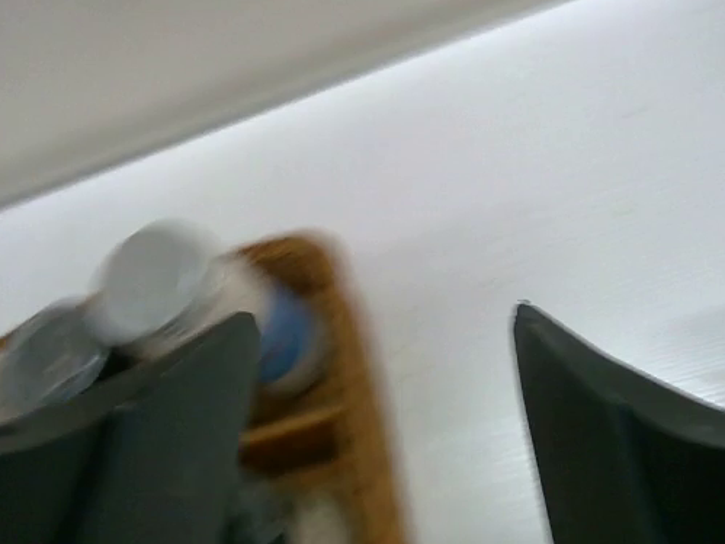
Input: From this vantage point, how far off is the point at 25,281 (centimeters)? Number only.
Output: 53.7
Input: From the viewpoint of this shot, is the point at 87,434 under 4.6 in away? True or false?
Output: true
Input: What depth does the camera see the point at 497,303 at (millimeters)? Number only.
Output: 380
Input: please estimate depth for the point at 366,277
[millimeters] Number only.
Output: 421
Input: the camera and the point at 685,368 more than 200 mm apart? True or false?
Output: true
